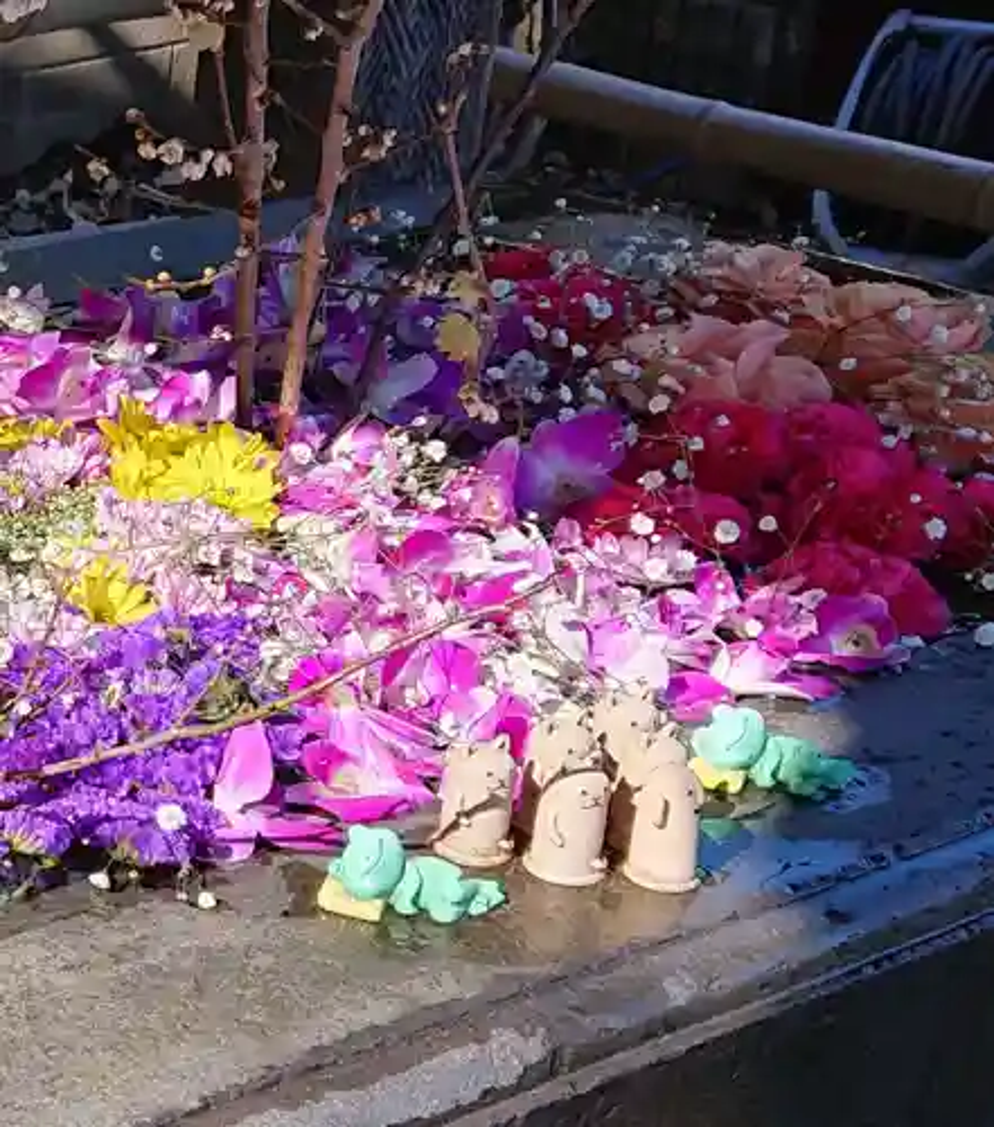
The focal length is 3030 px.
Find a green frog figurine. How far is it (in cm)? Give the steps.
Pixel: (402, 882)
Endpoints: (327, 871), (506, 900)
Span in the image = √((506 − 327)² + (900 − 871)²) = 181 px
True span ≈ 5.1 cm
Depth = focal length × true span ÷ span in the image = 3030 × 5.1 ÷ 181 = 85.4 cm
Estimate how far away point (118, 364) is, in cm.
111.5
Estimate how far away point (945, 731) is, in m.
0.999
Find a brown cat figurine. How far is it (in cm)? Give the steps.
Pixel: (476, 805)
Endpoints: (469, 866), (485, 742)
Span in the image = √((485 − 469)² + (866 − 742)²) = 125 px
True span ≈ 3.6 cm
Depth = focal length × true span ÷ span in the image = 3030 × 3.6 ÷ 125 = 87.3 cm
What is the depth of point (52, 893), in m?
0.853
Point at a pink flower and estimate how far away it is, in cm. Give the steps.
Pixel: (731, 364)
Endpoints: (627, 341), (830, 386)
Span in the image = √((830 − 627)² + (386 − 341)²) = 208 px
True span ≈ 8.2 cm
Depth = focal length × true span ÷ span in the image = 3030 × 8.2 ÷ 208 = 119.5 cm
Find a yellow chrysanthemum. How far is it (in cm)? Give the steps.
Pixel: (192, 465)
Endpoints: (104, 438), (276, 487)
Span in the image = √((276 − 104)² + (487 − 438)²) = 179 px
True span ≈ 6.0 cm
Depth = focal length × true span ÷ span in the image = 3030 × 6.0 ÷ 179 = 101.6 cm
